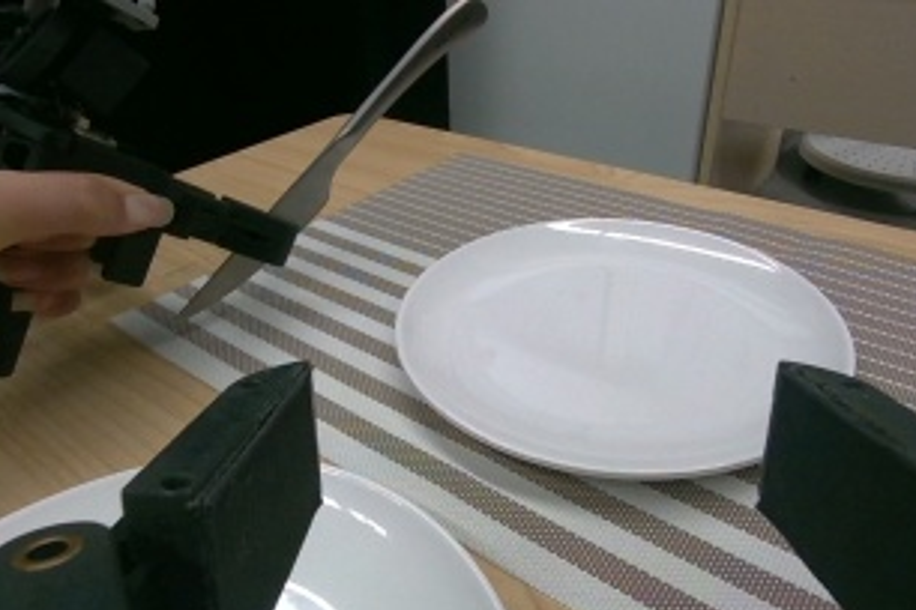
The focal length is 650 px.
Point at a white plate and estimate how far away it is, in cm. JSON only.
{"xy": [597, 333], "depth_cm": 31.4}
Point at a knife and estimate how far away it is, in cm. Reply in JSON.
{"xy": [303, 198], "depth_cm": 33.0}
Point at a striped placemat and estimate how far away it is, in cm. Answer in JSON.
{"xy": [663, 557], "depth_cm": 21.5}
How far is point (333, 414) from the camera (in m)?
0.28
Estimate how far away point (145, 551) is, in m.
0.07
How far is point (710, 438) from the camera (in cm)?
24.8
